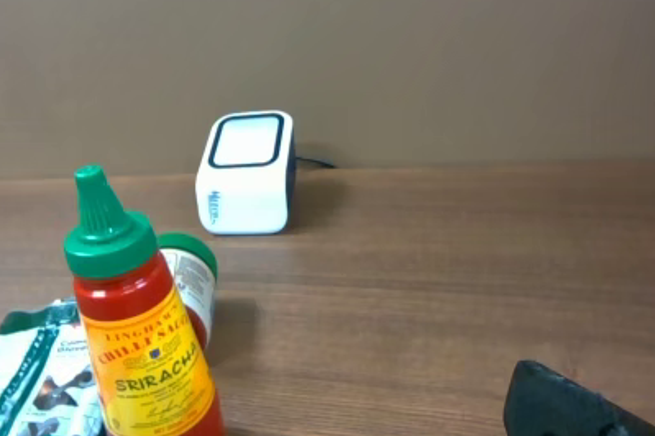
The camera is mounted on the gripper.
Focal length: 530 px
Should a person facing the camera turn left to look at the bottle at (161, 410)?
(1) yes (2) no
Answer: 2
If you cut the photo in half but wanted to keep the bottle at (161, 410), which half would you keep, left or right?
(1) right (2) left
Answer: 2
